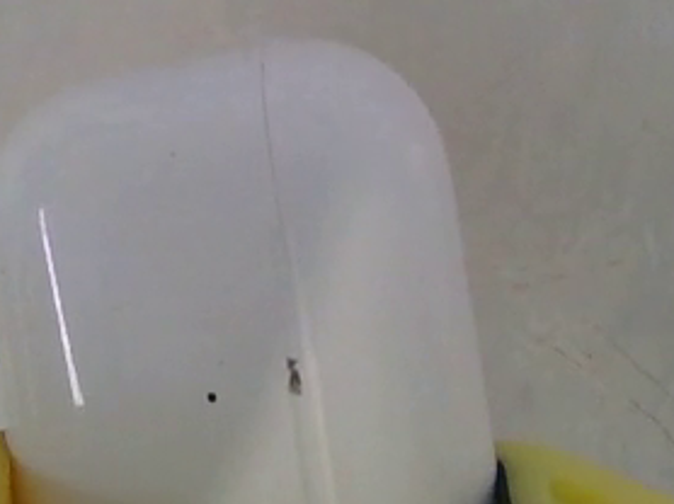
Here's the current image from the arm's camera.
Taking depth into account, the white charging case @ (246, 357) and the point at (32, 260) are 2.0 cm apart.
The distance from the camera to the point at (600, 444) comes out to 16.2 cm.
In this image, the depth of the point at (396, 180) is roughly 8.0 cm.
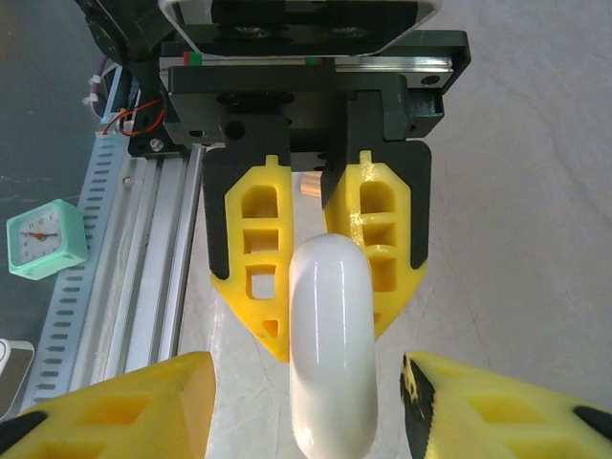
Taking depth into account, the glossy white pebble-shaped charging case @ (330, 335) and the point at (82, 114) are 47.8 cm apart.
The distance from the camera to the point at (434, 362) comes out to 8.2 cm.
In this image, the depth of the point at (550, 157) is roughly 35.6 cm.
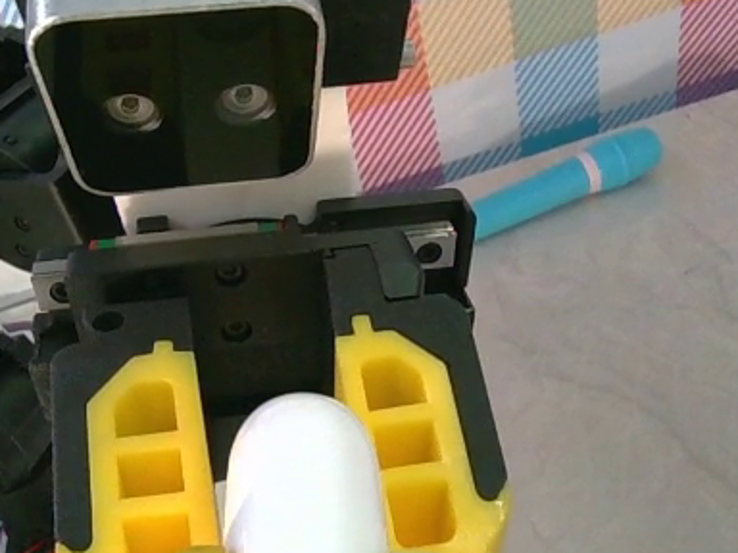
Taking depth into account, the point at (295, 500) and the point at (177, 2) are 6.6 cm apart.
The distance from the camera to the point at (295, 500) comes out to 8.6 cm.
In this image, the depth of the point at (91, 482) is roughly 11.7 cm.
